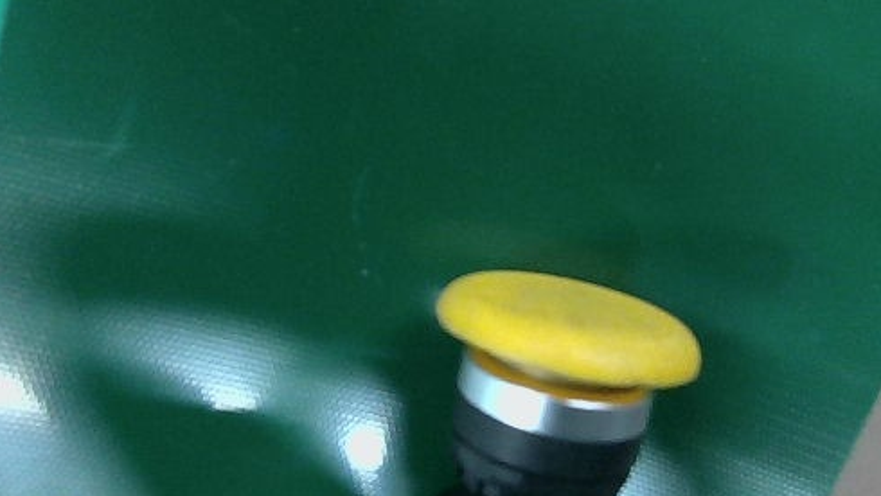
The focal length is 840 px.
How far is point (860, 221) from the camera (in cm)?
13.8
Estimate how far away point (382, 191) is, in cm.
12.7
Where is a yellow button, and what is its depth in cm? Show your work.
Pixel: (563, 329)
Edges: (437, 304), (700, 357)
Span in the image = √((700 - 437)² + (357 - 304)²) = 268 px
Real span ≈ 4.0 cm
Depth = focal length · real span / span in the image = 840 · 4.0 / 268 = 12.5 cm
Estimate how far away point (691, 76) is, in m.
0.128
